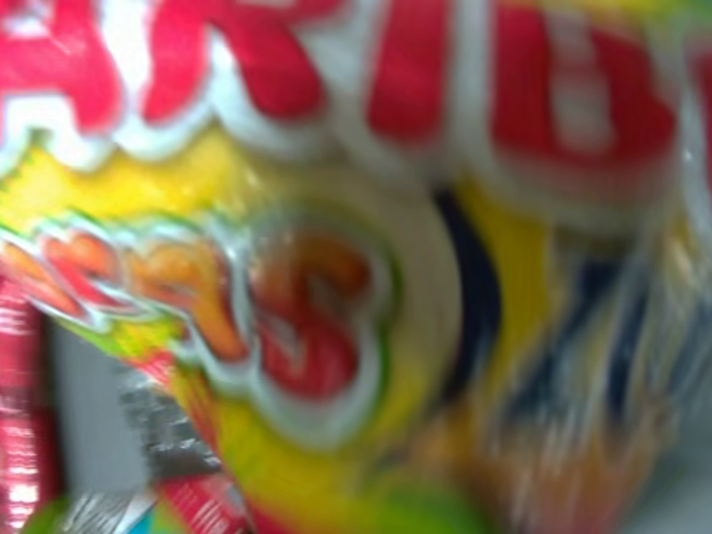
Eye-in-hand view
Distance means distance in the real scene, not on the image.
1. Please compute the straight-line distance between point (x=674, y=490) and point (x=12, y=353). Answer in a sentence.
The actual distance between point (x=674, y=490) and point (x=12, y=353) is close to 13.2cm.
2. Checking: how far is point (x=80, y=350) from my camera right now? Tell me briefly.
From the lens, point (x=80, y=350) is about 10.4cm away.
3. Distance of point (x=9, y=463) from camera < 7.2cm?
No
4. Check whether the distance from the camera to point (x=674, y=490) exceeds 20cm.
No
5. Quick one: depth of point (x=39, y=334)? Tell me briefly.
The z-distance from the camera to point (x=39, y=334) is 10.1cm.
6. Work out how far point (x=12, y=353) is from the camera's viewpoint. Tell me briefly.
In camera coordinates, point (x=12, y=353) has a depth of 10.0cm.
